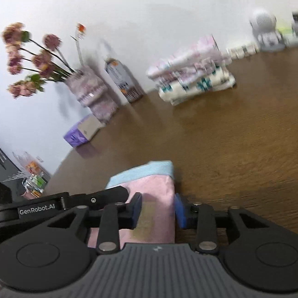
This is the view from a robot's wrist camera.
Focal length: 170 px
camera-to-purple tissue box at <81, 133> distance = 59 centimetres
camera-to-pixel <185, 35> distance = 47 centimetres
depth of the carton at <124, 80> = 60 centimetres
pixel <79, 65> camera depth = 67 centimetres
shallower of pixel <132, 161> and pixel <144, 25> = pixel <132, 161>
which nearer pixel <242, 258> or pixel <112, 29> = pixel <242, 258>
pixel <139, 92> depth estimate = 64 centimetres
